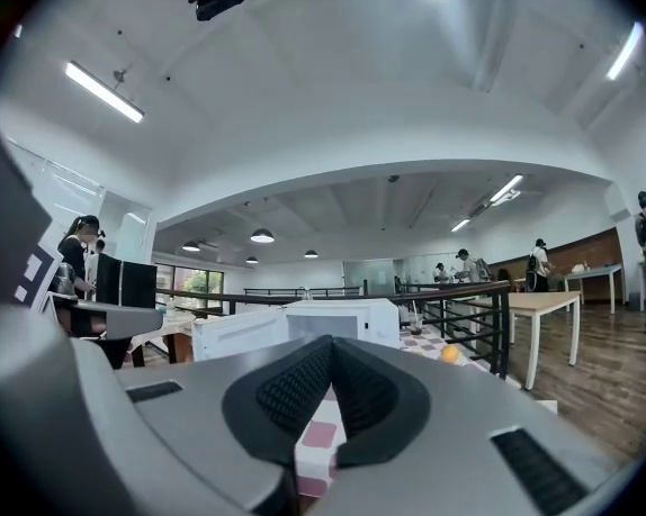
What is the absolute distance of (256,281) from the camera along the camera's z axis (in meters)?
5.164

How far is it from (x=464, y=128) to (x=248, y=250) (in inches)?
225.92

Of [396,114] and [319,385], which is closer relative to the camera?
[319,385]

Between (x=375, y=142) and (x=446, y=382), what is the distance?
1.830 meters

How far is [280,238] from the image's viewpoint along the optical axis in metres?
5.134

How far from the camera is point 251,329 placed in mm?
474

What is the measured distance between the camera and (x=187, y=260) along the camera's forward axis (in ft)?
15.222

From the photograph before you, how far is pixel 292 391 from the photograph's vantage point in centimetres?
7.2

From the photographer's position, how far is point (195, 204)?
6.582 feet

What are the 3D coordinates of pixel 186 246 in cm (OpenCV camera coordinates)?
(-386.1, -27.4, 410.2)

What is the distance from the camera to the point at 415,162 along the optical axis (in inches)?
50.25

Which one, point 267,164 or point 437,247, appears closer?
point 267,164

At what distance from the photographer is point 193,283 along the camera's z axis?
15.919ft

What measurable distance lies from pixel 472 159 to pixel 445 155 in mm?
277

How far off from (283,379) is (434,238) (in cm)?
504.2

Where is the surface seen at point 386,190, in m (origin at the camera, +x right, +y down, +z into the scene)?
(1.230, -1.308, 3.016)

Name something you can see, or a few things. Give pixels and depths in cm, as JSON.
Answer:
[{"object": "microwave", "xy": [338, 319], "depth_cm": 63.6}]

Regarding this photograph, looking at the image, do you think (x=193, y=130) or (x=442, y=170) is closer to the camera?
(x=442, y=170)
